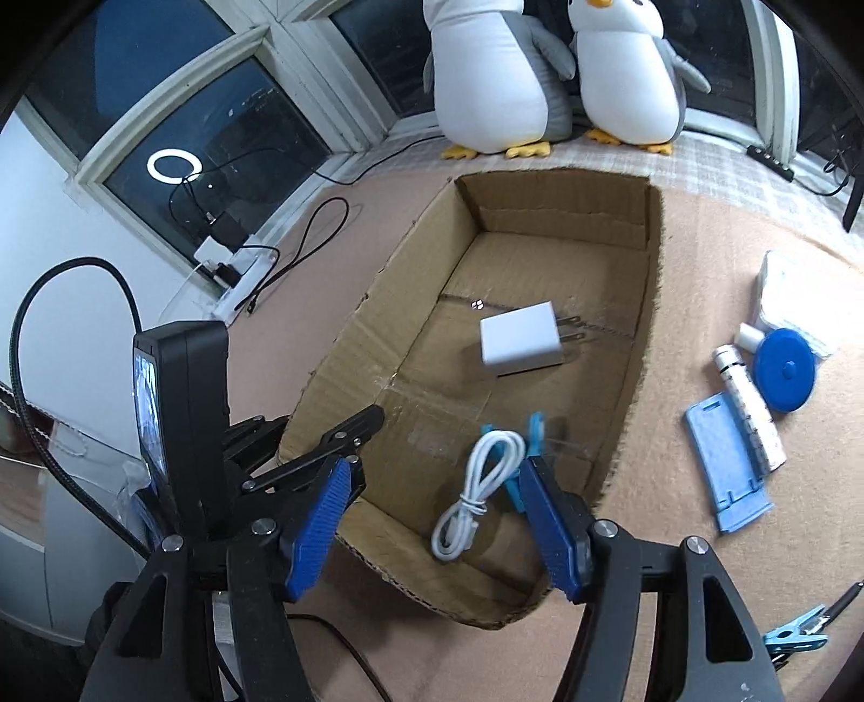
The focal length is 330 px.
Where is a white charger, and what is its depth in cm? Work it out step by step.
Location: (521, 339)
Edges: (481, 350), (558, 332)
Size in pixels = sqrt((558 - 481)^2 + (350 - 332)^2) = 79 px
Actual size: about 4.8 cm
Depth = focal length * actual size / size in pixels = 330 * 4.8 / 79 = 20.1 cm
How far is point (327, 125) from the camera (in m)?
0.500
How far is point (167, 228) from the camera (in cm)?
35.8
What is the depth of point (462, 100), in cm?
29.6
